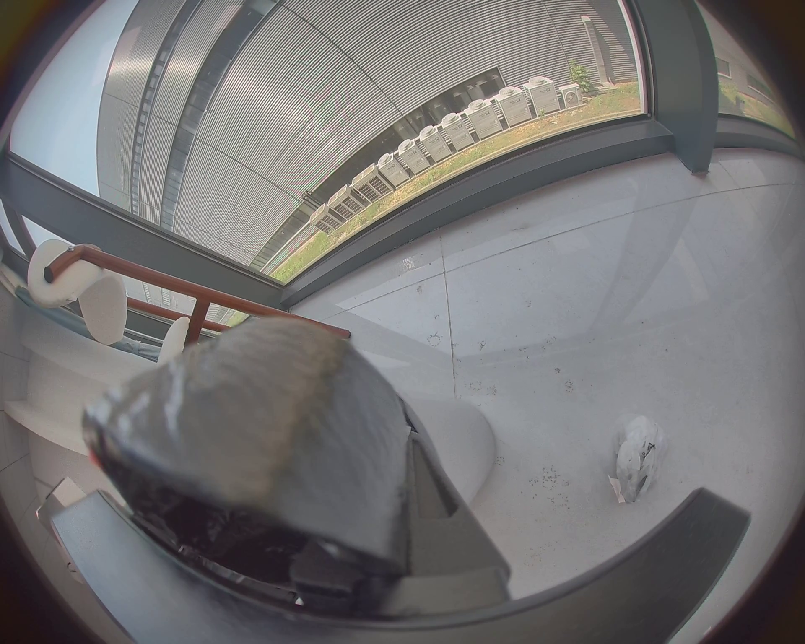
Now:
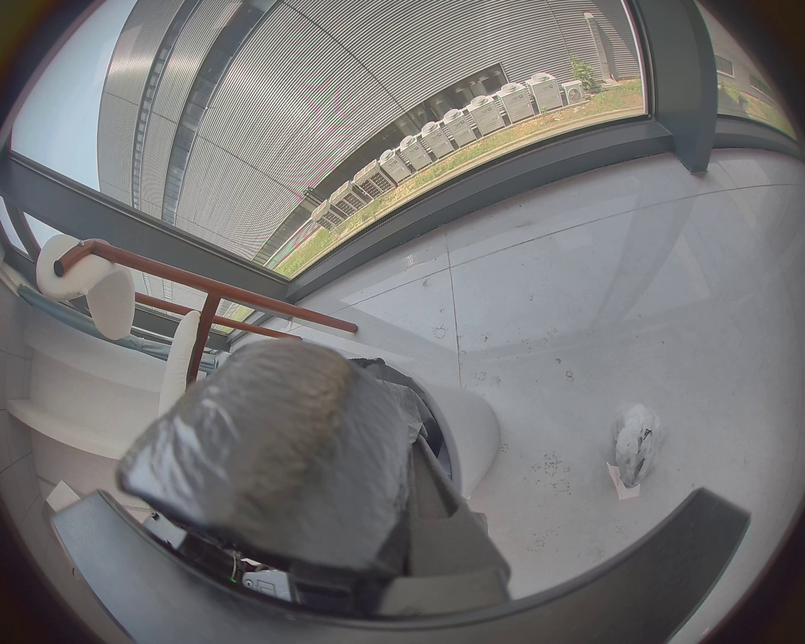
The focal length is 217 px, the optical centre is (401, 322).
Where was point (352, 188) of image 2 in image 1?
[351, 191]
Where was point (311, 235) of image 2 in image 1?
[309, 238]
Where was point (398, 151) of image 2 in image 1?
[396, 155]
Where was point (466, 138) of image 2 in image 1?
[464, 142]
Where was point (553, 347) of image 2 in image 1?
[552, 356]
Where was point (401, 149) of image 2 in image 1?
[400, 153]
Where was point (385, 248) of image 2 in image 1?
[380, 253]
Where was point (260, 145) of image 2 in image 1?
[252, 148]
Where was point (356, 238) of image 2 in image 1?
[351, 242]
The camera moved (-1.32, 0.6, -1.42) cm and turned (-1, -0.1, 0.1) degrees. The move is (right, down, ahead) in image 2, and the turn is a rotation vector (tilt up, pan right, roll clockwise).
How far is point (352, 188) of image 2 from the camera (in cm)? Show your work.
Match in image 1: (351, 191)
Lens distortion: too large to triangulate
Depth ~ 52.4 cm
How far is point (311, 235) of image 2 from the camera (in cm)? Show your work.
Match in image 1: (309, 238)
Lens distortion: too large to triangulate
Depth ~ 69.0 cm
